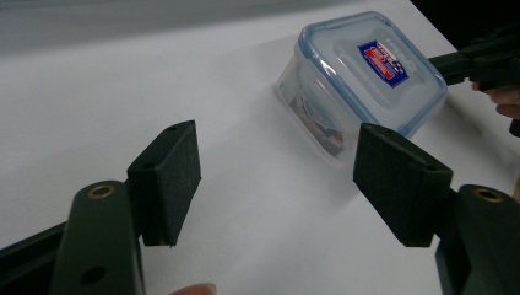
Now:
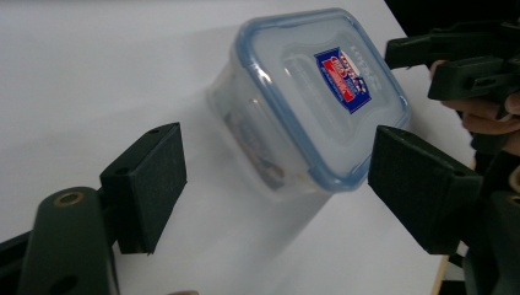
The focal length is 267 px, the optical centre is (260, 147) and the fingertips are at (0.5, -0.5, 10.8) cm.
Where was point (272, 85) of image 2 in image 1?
[330, 68]
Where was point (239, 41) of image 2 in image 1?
[302, 40]
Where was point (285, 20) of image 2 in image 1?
[332, 23]
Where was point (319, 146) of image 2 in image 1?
[371, 110]
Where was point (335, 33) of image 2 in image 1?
[371, 30]
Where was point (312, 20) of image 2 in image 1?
[352, 22]
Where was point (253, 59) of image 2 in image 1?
[314, 51]
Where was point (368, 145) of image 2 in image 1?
[411, 111]
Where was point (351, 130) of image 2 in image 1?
[394, 100]
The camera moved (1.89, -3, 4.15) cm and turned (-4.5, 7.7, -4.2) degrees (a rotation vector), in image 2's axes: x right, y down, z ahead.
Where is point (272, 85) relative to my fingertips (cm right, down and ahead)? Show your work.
Match in image 1: (330, 68)
Lens distortion: small
With the camera's turn undone = (330, 68) rotated by (4.5, -7.7, 4.2) degrees = (300, 51)
Disparity in y = 51 - 85 = -34 px
Pixels from centre = 51 - 147 = -96 px
Depth = (focal length × move down - pixels from centre × move ahead) / disparity = (267 × (-3) - (-96) × 4.15) / (-34) = (-801 - (-398.4)) / (-34) = -402.6 / (-34) = 11.8 cm
Right of the camera = (x - centre x) × depth / focal length = (272 - 260) × 11.8 / 267 = 0.5 cm
Down from the camera = (y - centre y) × depth / focal length = (85 - 147) × 11.8 / 267 = -2.7 cm
Offset = (right, down, depth) - fingertips = (0.5, -2.7, 11.8) - (0.5, -0.5, 10.8) = (0.0, -2.2, 1.0) cm
Between the fingers? no
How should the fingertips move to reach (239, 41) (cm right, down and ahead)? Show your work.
Match in image 1: (302, 40)
Lens distortion: small
With the camera's turn undone = (302, 40) rotated by (4.5, -7.7, 4.2) degrees = (275, 19)
Disparity in x = 275 - 239 = 36 px
Pixels from centre = 275 - 260 = 15 px
Depth = (focal length × move right - pixels from centre × move ahead) / disparity = (267 × 1.89 - 15 × 4.15) / 36 = (504.63 - 62.25) / 36 = 442.38 / 36 = 12.3 cm
Right of the camera = (x - centre x) × depth / focal length = (239 - 260) × 12.3 / 267 = -1.0 cm
Down from the camera = (y - centre y) × depth / focal length = (41 - 147) × 12.3 / 267 = -4.9 cm
Offset = (right, down, depth) - fingertips = (-1.0, -4.9, 12.3) - (0.5, -0.5, 10.8) = (-1.5, -4.4, 1.5) cm
Between the fingers? no
